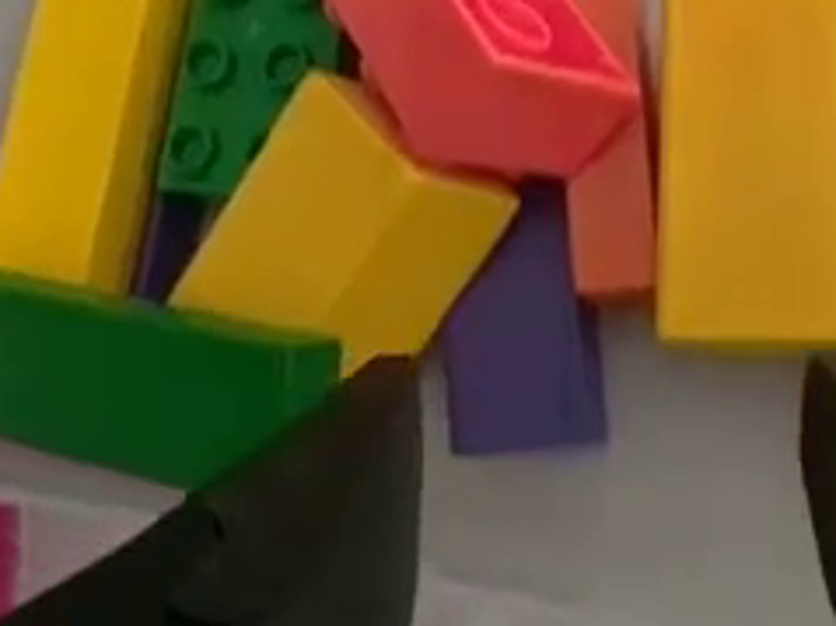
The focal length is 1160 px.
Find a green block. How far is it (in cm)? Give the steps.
Location: (138, 386)
Edges: (100, 463), (134, 302)
Span in pixels = √((134 - 100)² + (463 - 302)²) = 165 px
Actual span ≈ 2.4 cm
Distance = focal length × actual span / span in pixels = 1160 × 2.4 / 165 = 16.9 cm
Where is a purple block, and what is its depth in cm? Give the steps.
Location: (519, 344)
Edges: (509, 231), (530, 450)
Span in pixels = √((530 - 509)² + (450 - 231)²) = 220 px
Actual span ≈ 3.7 cm
Distance = focal length × actual span / span in pixels = 1160 × 3.7 / 220 = 19.5 cm
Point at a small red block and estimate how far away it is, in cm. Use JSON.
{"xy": [505, 82], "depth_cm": 16.5}
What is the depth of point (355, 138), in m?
0.174
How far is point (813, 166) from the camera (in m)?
0.170
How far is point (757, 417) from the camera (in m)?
0.197
